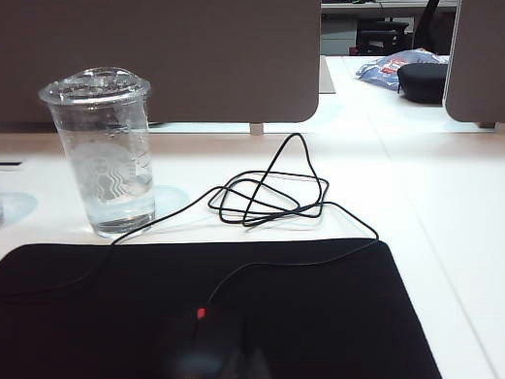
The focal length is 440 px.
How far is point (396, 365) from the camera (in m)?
0.292
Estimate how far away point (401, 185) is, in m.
0.551
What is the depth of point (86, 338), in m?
0.315
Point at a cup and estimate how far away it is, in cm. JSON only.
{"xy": [97, 106], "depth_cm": 38.0}
